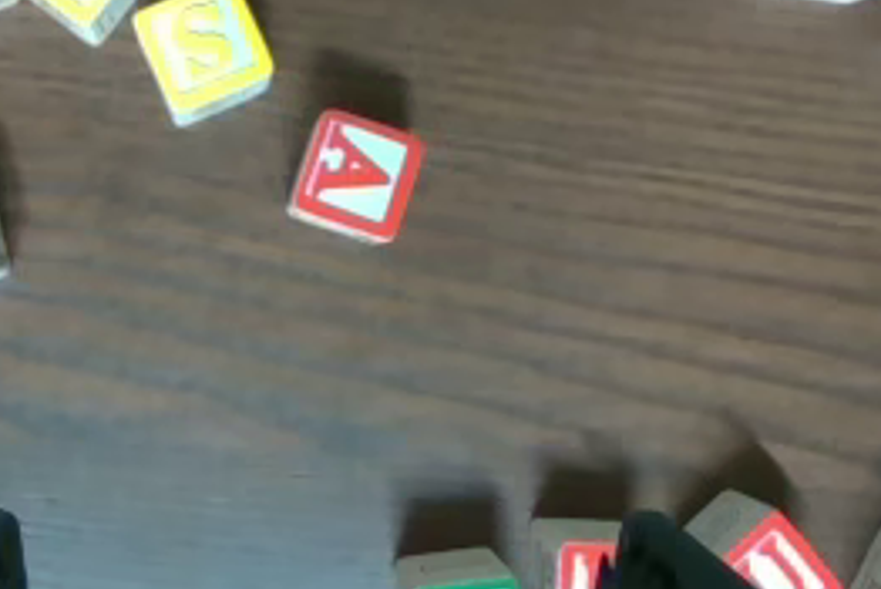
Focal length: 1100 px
How much jaw opening does the red-rimmed cube seen at [361, 159] require (millimetres)?
30 millimetres

how far away is the red-rimmed cube seen at [361, 159] from the camera in this shot
Report lengths in millimetres.
296 millimetres

